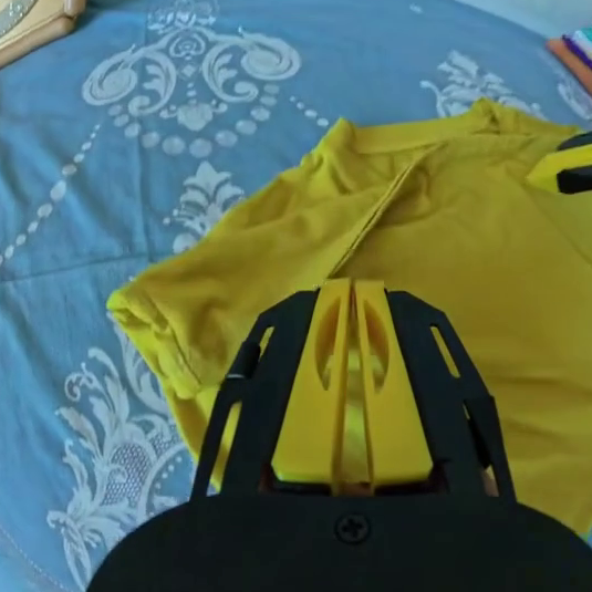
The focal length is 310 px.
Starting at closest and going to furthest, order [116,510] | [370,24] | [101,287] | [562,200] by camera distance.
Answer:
[116,510] < [101,287] < [562,200] < [370,24]

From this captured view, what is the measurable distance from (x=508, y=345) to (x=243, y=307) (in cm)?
30.3

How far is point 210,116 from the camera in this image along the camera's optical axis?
1.314ft

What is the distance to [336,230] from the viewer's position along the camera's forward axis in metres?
0.33

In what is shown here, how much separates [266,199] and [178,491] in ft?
1.05

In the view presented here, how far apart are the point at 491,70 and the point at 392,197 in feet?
1.86

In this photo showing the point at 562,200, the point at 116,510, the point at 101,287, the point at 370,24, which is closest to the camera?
the point at 116,510

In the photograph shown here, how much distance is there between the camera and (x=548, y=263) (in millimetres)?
356

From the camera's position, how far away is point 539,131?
1.505 ft

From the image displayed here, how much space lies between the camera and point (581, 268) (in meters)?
0.36

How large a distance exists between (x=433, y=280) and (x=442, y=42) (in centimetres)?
64.2

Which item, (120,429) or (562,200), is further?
(562,200)

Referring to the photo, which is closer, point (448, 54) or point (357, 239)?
point (357, 239)

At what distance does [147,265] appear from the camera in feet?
1.08

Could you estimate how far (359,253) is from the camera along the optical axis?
0.33 m

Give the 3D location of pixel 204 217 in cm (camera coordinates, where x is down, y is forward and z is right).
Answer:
(-9.0, 35.2, -10.9)

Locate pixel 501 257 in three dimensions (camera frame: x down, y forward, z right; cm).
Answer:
(-5.2, 35.0, 27.1)

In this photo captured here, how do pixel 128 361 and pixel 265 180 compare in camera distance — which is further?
pixel 265 180

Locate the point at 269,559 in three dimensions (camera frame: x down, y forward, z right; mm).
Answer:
(47, 45, -7)

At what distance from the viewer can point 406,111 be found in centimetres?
43.3

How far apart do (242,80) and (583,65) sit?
1.18 m

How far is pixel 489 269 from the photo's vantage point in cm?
34.2

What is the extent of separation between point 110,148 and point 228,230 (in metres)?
0.24
